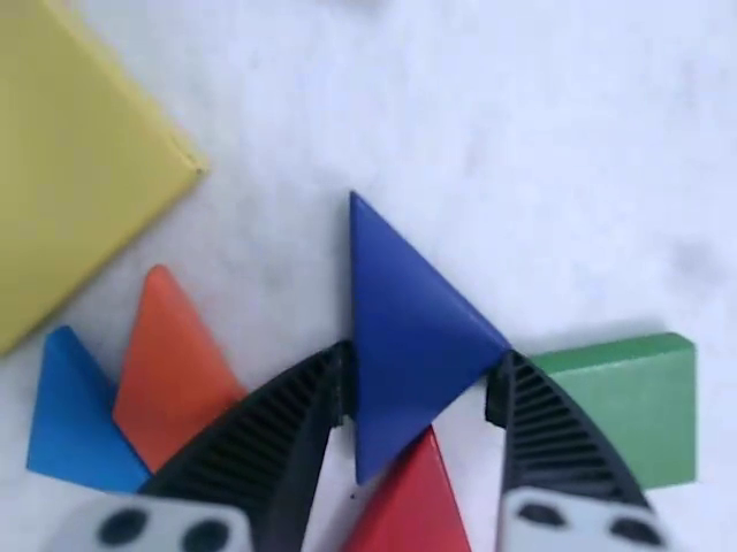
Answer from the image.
[request] Estimate the distance between the camera and the yellow triangle @ (x=69, y=173). (Unit: centimetres) Number only.
[reply] 9.1
[request] How far away from the viewer does the orange triangle @ (x=174, y=358) sit (centimetres)? Number only.
[reply] 10.4
[request] Is point (x=388, y=135) less than 4 cm out from the lens? Yes or no?
[reply] no
[request] Is the gap between the camera and point (x=29, y=158) smaller than 4 cm? Yes or no?
[reply] no
[request] How far into the scene is the light blue triangle @ (x=69, y=415), counting from the camera (centimetres)? Number only.
[reply] 10.8
[request] So how far is the light blue triangle @ (x=69, y=415) from point (x=488, y=67) (centimetres)? Number only.
[reply] 10.8
[request] How far from the camera would you say point (x=356, y=386) is (centimetres)? Number only.
[reply] 10.9
[request] Estimate, in the real 3D scene, the distance from point (x=250, y=228) to the dark blue triangle @ (x=409, y=334). (Unit: centimetres) Number only.
[reply] 3.8
